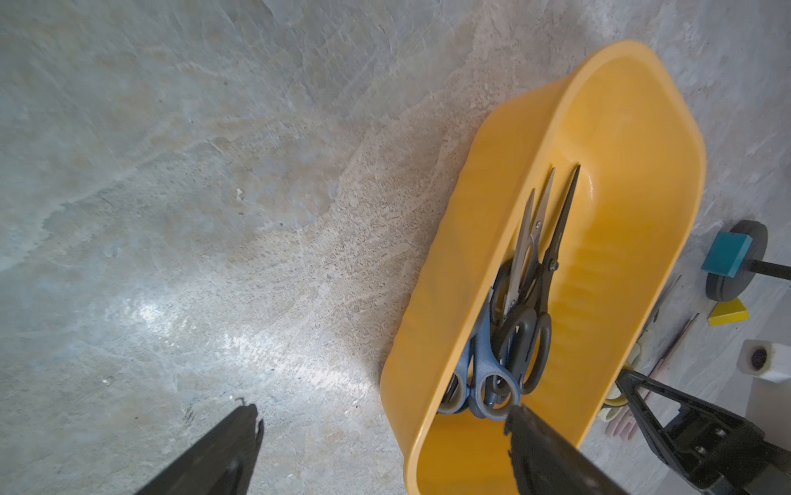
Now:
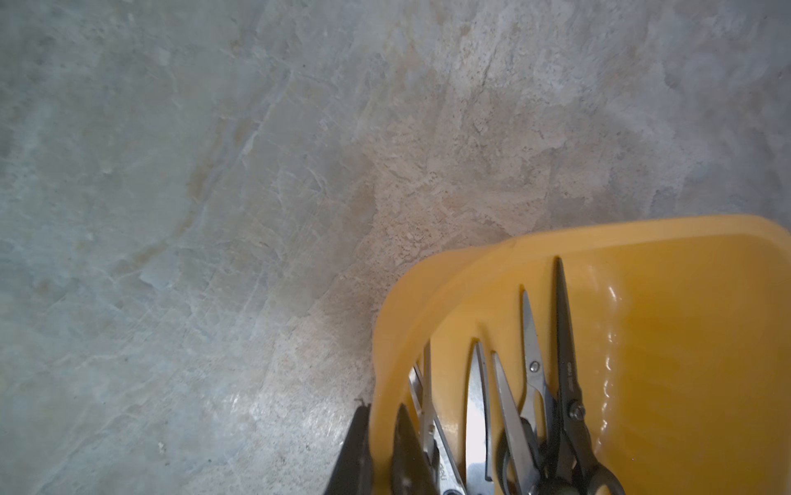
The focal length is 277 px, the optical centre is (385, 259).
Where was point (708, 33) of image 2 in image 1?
[685, 33]
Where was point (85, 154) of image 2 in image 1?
out of view
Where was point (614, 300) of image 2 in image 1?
[586, 197]
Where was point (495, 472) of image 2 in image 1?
[491, 292]
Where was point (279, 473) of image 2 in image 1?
[336, 257]
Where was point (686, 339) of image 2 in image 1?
[620, 227]
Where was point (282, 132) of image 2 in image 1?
out of view
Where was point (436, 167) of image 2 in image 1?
[521, 36]
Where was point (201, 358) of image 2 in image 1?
[299, 117]
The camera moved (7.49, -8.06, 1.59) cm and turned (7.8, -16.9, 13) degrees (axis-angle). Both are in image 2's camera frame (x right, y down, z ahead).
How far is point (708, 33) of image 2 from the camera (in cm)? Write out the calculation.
Same point in image 1: (685, 33)
Lens distortion: small, but non-square pixels can throw off triangulation
Estimated depth ≈ 15.9 cm
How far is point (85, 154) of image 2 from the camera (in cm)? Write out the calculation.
Same point in image 1: out of view, so can't triangulate
Estimated depth ≈ 11.4 cm
